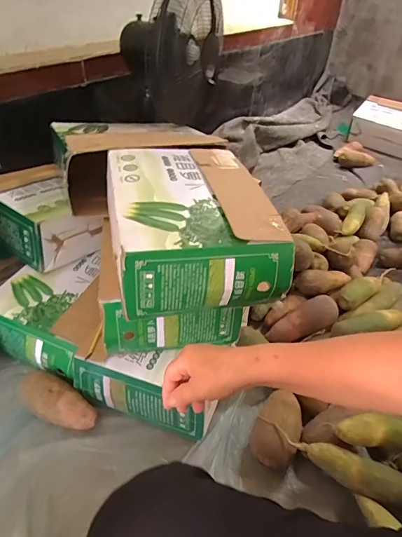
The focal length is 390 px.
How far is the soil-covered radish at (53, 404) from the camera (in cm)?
76.7
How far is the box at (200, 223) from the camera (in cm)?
70.6
